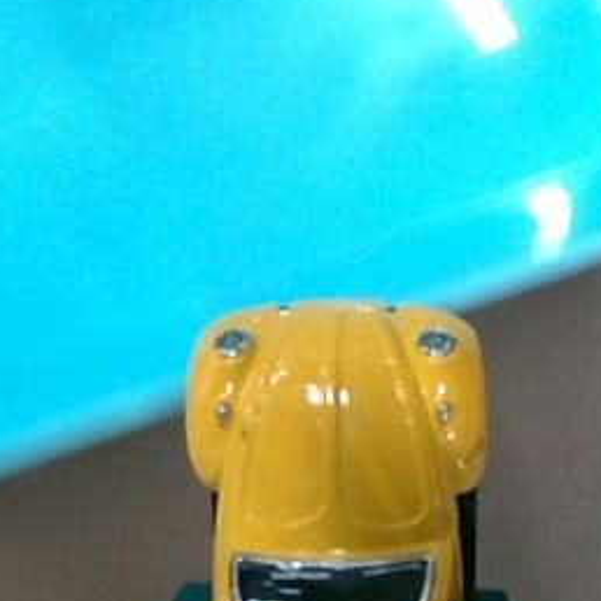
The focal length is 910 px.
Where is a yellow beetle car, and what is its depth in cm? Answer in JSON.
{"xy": [336, 422], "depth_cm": 13.5}
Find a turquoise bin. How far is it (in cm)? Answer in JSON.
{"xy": [47, 61], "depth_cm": 30.7}
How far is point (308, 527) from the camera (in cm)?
13.4
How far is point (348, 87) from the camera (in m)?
0.301
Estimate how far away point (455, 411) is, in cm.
14.0
